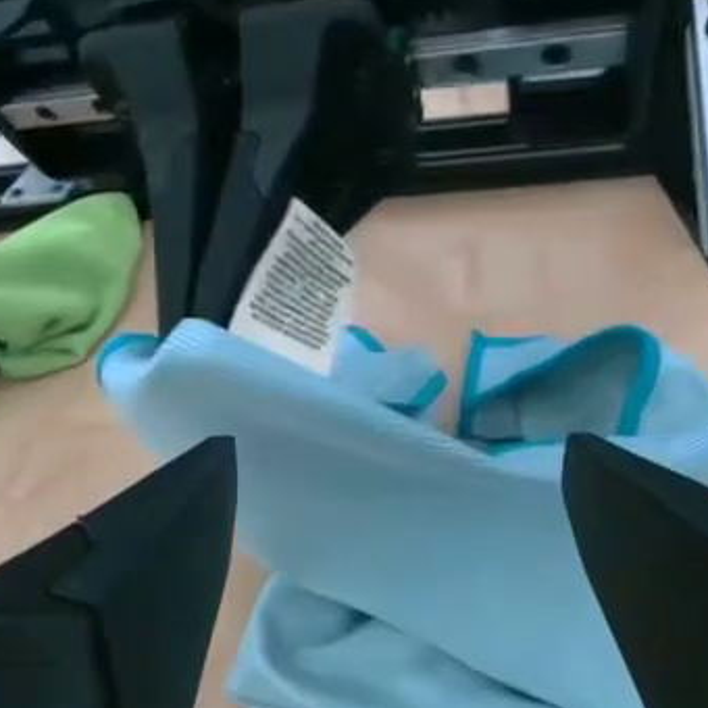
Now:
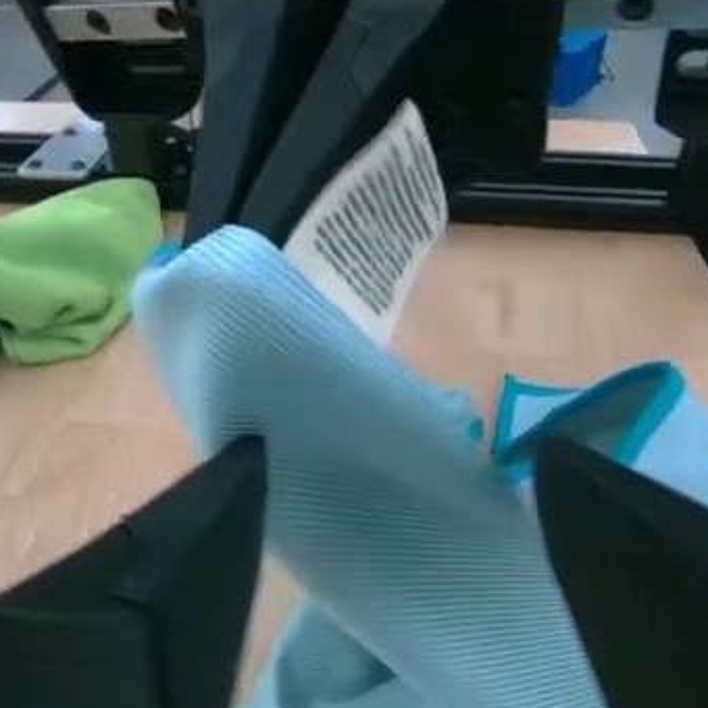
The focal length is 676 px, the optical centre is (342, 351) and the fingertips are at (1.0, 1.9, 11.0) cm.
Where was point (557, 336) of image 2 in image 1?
[522, 287]
